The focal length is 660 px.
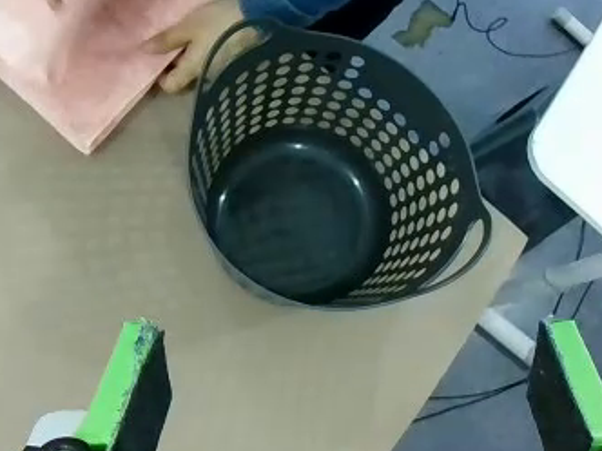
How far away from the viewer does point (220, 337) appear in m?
0.684

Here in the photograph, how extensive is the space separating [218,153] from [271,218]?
0.316 feet

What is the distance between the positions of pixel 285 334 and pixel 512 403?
119.1 cm

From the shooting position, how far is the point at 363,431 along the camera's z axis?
2.256 feet

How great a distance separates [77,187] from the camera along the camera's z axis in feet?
2.261

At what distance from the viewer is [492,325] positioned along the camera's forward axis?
1662mm

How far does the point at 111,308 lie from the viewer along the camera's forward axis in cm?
66.9

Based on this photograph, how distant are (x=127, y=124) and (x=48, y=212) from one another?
5.29 inches

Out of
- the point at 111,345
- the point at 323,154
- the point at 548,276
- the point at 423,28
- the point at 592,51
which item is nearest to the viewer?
the point at 111,345

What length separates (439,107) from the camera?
0.578m

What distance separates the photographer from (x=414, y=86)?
58.5 cm

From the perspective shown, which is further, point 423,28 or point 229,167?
point 423,28

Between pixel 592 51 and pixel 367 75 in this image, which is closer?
pixel 367 75

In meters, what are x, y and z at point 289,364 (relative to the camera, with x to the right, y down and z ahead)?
(-0.013, 0.149, 0.690)

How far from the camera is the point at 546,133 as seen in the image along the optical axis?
82.2 cm

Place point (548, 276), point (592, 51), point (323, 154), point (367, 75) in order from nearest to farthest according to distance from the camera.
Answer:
point (367, 75)
point (323, 154)
point (592, 51)
point (548, 276)

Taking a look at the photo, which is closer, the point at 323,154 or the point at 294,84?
the point at 294,84

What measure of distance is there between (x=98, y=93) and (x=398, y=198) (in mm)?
343

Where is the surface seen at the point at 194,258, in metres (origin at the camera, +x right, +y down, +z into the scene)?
(-0.114, 0.036, 0.697)

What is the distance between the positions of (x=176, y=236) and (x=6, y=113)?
245 millimetres

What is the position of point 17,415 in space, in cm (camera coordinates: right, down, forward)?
(-29.6, 20.3, 62.5)

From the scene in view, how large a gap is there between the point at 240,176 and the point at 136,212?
0.395 feet

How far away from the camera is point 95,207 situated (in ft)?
2.261
